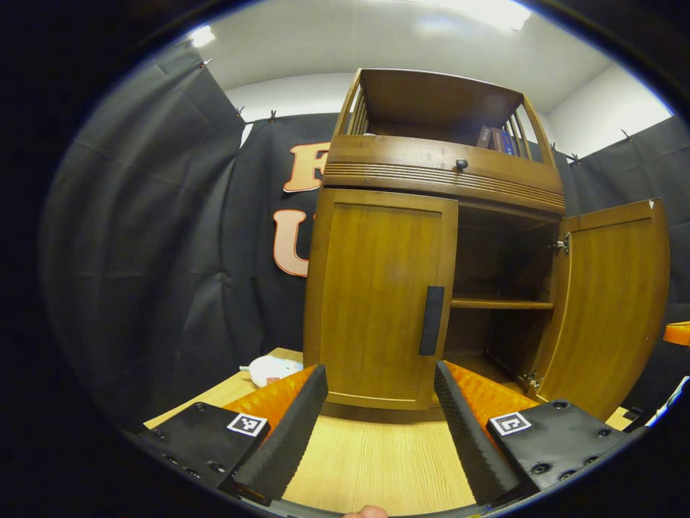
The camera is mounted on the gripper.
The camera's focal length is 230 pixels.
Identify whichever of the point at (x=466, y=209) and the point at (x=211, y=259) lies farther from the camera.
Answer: The point at (x=211, y=259).
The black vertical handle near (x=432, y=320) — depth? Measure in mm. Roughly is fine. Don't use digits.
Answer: Three hundred seventy-five millimetres.
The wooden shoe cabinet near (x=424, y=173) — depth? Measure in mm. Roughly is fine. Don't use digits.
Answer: Four hundred twenty-two millimetres.
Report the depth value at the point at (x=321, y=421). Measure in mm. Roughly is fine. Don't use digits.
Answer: Four hundred twenty-six millimetres.
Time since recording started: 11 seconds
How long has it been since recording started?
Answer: It has been 11 seconds since recording started.
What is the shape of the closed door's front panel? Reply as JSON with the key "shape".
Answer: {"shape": "rectangular"}
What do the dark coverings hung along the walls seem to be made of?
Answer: Black fabric
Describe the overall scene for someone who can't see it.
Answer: A wide fisheye view shows a brown piece of furniture with its right side open, standing on a light wood-look surface. Dark curtains cover the walls behind it, with large orange-edged letters hung on them. Two black and orange gripper fingers reach in from the bottom of the view.
